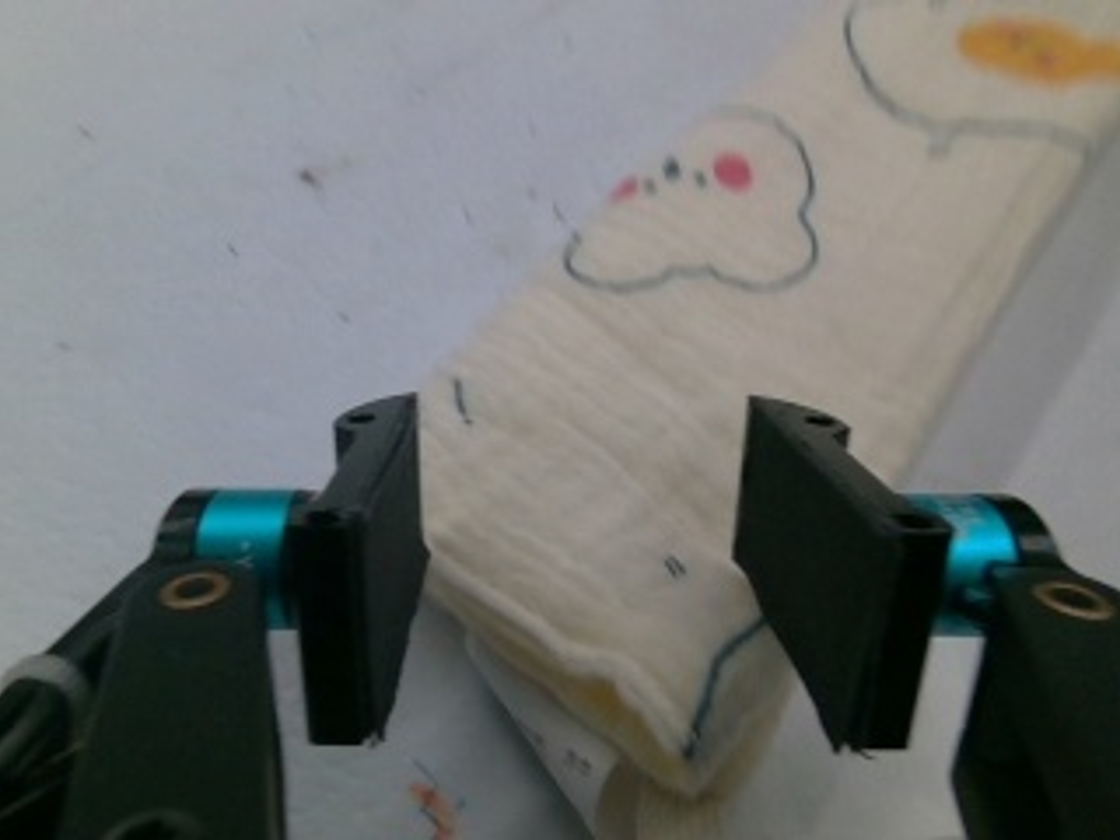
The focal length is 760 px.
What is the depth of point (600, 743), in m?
0.086
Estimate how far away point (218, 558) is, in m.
0.074
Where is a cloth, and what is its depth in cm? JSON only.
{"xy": [792, 267], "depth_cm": 15.9}
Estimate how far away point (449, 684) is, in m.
0.114
